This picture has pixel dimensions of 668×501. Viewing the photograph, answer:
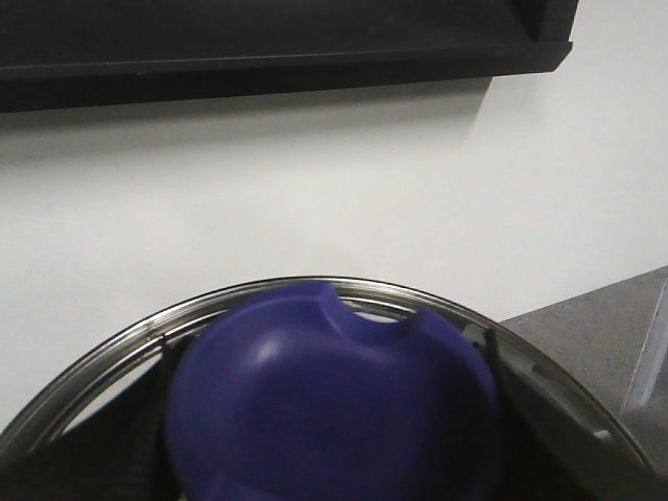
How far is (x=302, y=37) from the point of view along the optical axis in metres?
0.317

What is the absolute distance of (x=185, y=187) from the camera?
0.373 m

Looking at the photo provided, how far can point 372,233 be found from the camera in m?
0.477

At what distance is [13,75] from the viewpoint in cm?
24.3

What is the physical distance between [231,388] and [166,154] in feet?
0.947

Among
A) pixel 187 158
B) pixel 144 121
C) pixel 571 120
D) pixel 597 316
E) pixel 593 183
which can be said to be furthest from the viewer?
pixel 597 316

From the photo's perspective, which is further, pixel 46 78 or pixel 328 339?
pixel 46 78

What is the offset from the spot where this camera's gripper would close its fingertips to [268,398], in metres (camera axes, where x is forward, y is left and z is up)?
(-0.016, 0.012, 0.000)

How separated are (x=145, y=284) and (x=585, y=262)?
542 mm

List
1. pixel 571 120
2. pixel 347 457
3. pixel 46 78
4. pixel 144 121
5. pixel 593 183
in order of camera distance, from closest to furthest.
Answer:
1. pixel 347 457
2. pixel 46 78
3. pixel 144 121
4. pixel 571 120
5. pixel 593 183

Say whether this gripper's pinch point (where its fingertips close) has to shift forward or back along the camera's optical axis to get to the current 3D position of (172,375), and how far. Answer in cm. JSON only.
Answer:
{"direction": "back", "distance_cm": 1.7}

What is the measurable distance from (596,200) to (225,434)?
0.628 meters

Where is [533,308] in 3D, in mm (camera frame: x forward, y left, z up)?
(658, -253, -100)

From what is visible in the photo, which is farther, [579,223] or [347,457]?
[579,223]

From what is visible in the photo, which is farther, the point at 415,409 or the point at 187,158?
the point at 187,158

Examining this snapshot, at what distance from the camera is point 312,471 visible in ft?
0.299

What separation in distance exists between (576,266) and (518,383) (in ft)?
2.070

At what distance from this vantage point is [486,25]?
0.382 m

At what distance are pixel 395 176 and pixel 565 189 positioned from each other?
0.237 metres

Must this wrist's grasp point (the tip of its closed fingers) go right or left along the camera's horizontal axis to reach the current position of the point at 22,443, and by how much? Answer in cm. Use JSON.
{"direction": "left", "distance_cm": 4.2}

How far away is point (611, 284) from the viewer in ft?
2.367

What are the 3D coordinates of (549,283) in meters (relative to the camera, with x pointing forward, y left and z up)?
(0.649, -0.269, -0.067)

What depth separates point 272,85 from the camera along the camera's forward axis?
1.008ft

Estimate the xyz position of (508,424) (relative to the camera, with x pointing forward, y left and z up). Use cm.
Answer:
(9.8, -3.3, -3.7)

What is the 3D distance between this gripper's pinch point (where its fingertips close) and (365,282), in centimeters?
7.5

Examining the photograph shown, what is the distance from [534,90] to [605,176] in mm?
179

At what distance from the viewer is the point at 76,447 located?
0.070 meters
